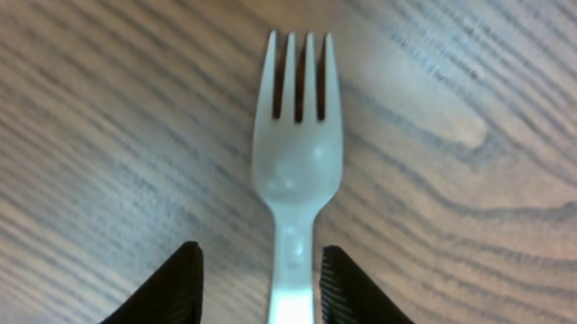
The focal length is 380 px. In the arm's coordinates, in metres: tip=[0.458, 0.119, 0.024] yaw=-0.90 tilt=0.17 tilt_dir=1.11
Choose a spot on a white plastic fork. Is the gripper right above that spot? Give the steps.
White plastic fork: at (297, 148)
Where the gripper would land: (267, 203)
Offset right in the picture ≈ 0.009 m
Offset up in the picture ≈ 0.020 m
Picture right, in the arm's axes = (cos(yaw), sin(yaw)) = (cos(-0.90), sin(-0.90)) = (0.622, -0.783)
Picture up, in the arm's axes = (-sin(yaw), cos(yaw)) = (0.783, 0.622)
Move = offset right × picture right + offset up × picture up = 0.009 × (0.622, -0.783) + 0.020 × (0.783, 0.622) = (0.021, 0.005) m
Goal = tip + move = (0.458, 0.119) + (0.021, 0.005) = (0.479, 0.124) m
Distance to move = √(0.021² + 0.005²) = 0.022 m
Lined up (within 0.02 m)? 0.022 ≥ 0.02, so no
